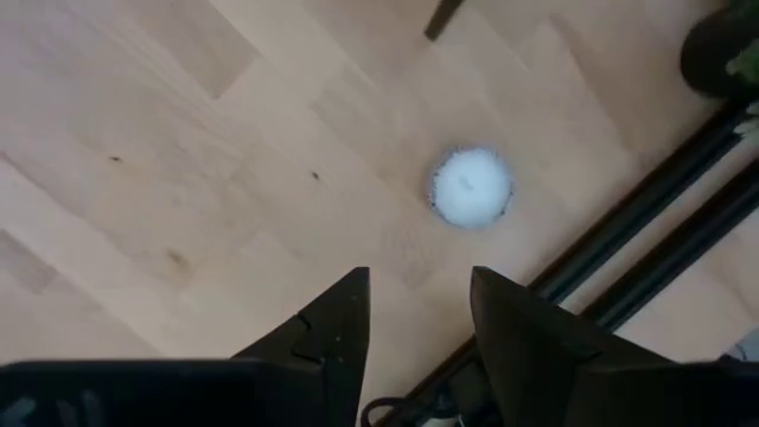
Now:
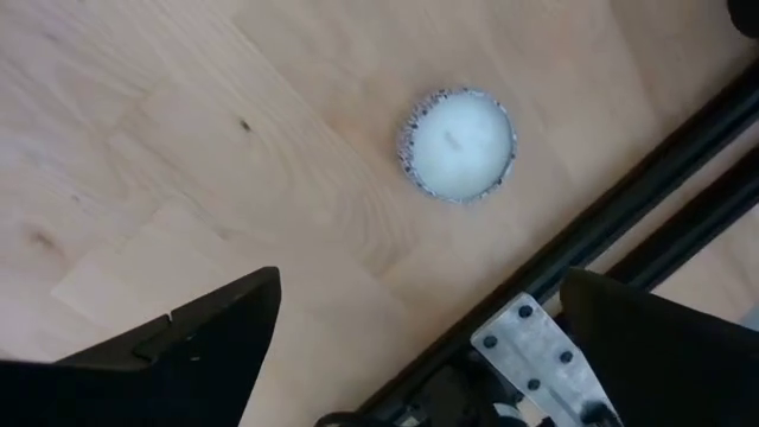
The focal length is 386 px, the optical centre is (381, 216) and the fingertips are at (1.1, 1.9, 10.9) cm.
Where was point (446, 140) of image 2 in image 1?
[461, 183]
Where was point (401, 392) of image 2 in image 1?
[436, 384]
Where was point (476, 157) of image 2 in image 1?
[484, 194]
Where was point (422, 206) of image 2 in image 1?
[444, 232]
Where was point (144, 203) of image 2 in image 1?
[244, 232]
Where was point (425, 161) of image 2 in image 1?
[445, 199]
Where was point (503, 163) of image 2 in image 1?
[505, 198]
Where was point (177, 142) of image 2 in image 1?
[269, 189]
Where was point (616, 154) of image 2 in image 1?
[606, 188]
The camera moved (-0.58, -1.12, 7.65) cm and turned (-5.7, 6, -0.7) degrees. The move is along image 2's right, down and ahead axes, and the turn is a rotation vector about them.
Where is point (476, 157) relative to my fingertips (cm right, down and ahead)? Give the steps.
In image 1: (484, 194)
Lens distortion: small
Corrected for the turn = (484, 194) rotated by (5.7, -6, 0.7) degrees = (443, 157)
Disparity in x = 443 − 476 = -33 px
Pixels from centre = 443 − 381 = 62 px
Depth = (focal length × move right − pixels from centre × move ahead) ÷ disparity = (386 × (-0.58) − 62 × 7.65) ÷ (-33) = (-223.88 − 474.3) ÷ (-33) = -698.18 ÷ (-33) = 21.2 cm
Right of the camera = (x − centre x) × depth ÷ focal length = (476 − 381) × 21.2 ÷ 386 = 5.2 cm
Down from the camera = (y − centre y) × depth ÷ focal length = (157 − 216) × 21.2 ÷ 386 = -3.2 cm
Offset = (right, down, depth) − fingertips = (5.2, -3.2, 21.2) − (1.1, 1.9, 10.9) = (4.1, -5.1, 10.3) cm
Is that point where the fingertips would close? no
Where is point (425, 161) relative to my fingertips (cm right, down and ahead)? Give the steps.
In image 1: (445, 199)
Lens distortion: small
Corrected for the turn = (445, 199) rotated by (5.7, -6, 0.7) degrees = (405, 161)
Disparity in x = 405 − 425 = -20 px
Pixels from centre = 405 − 381 = 24 px
Depth = (focal length × move right − pixels from centre × move ahead) ÷ disparity = (386 × (-0.58) − 24 × 7.65) ÷ (-20) = (-223.88 − 183.6) ÷ (-20) = -407.48 ÷ (-20) = 20.4 cm
Right of the camera = (x − centre x) × depth ÷ focal length = (425 − 381) × 20.4 ÷ 386 = 2.3 cm
Down from the camera = (y − centre y) × depth ÷ focal length = (161 − 216) × 20.4 ÷ 386 = -2.9 cm
Offset = (right, down, depth) − fingertips = (2.3, -2.9, 20.4) − (1.1, 1.9, 10.9) = (1.2, -4.8, 9.5) cm
Is that point where the fingertips would close? no
